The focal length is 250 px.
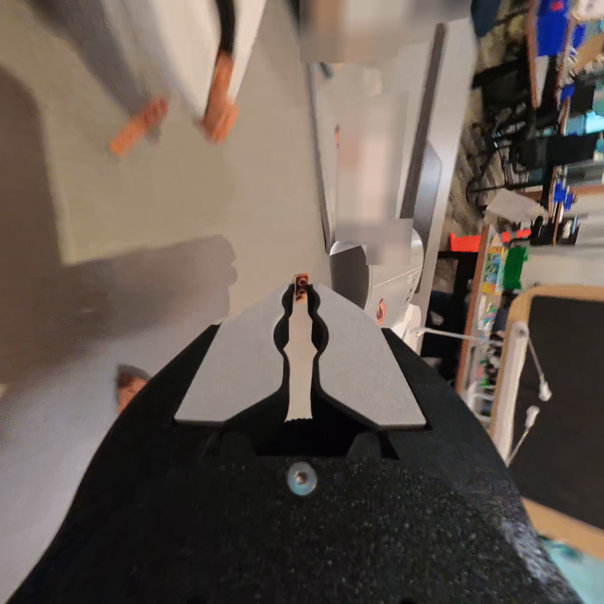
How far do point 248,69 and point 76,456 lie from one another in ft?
0.97

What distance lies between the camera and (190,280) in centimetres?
18.9

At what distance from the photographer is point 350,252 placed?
32.2 cm

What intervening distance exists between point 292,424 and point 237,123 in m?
0.28

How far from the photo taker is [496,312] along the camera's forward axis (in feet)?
5.97

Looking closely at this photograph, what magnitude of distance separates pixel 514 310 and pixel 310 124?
37.8cm

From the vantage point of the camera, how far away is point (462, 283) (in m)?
1.59

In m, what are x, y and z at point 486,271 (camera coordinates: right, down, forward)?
(1.056, -0.176, 1.452)

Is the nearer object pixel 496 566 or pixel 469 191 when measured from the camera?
pixel 496 566

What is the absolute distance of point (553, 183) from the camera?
294.4 centimetres

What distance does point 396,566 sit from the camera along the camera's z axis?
0.04 metres

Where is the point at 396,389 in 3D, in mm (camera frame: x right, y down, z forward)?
(27, 25, 73)

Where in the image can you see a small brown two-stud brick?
(301,287)

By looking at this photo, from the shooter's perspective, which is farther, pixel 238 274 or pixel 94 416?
pixel 238 274

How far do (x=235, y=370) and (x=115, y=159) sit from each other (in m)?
0.15

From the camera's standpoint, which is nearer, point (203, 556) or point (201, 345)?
point (203, 556)

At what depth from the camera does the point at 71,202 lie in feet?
0.46

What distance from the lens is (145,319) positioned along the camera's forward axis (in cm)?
17.2
